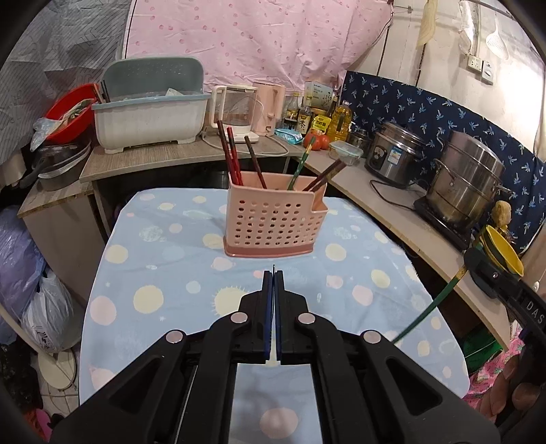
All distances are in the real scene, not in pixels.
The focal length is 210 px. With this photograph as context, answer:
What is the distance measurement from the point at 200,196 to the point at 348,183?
1.664 ft

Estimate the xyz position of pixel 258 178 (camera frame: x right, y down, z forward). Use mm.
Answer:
(-26, -78, 370)

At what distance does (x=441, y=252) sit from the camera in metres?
0.50

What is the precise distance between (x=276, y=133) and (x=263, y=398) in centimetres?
102.9

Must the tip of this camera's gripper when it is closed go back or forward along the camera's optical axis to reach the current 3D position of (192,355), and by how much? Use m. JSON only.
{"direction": "back", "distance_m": 0.069}

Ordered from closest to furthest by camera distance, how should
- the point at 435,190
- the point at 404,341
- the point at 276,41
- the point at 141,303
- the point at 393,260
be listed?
the point at 141,303 < the point at 404,341 < the point at 393,260 < the point at 435,190 < the point at 276,41

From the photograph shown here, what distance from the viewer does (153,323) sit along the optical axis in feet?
0.80

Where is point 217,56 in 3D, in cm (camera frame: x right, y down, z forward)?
(-24.6, -72.8, 69.1)

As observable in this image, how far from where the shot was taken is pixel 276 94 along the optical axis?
2.517 ft

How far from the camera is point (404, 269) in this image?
453mm

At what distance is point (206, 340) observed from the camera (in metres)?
0.06

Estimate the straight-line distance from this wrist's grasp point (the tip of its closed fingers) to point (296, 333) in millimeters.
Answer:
59

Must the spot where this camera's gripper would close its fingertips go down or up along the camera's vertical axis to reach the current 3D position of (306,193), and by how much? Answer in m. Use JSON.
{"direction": "up", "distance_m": 0.082}

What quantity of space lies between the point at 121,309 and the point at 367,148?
1238 mm

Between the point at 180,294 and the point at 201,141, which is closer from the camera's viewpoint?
the point at 180,294

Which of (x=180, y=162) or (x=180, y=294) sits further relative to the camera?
(x=180, y=162)

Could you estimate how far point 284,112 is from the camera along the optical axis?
43.56 inches

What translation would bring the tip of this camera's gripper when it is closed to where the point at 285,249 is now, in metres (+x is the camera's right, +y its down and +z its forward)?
(0.025, 0.020, 0.282)

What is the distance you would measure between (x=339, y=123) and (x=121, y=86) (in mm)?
1022

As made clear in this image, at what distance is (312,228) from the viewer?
1.322 ft

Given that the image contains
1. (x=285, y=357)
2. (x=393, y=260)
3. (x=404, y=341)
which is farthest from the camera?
(x=393, y=260)

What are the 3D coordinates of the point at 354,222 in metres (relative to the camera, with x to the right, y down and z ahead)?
(0.235, 0.003, 0.577)

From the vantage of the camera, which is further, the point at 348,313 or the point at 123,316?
the point at 348,313

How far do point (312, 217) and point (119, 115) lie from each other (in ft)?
2.01

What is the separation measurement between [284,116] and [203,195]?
32.51 inches

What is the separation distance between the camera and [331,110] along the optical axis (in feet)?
3.65

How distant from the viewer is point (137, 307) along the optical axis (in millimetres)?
252
